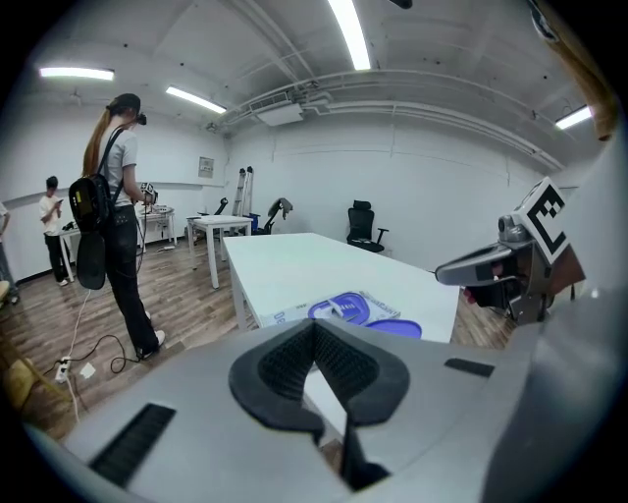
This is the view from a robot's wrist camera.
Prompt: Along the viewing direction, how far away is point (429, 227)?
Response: 2.24 metres

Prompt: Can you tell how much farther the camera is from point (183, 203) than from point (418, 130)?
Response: 1.01 metres

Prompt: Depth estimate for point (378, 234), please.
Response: 2.65 metres

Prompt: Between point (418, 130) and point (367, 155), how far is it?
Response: 1.13 metres

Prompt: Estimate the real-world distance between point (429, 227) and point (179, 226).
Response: 5.50 metres

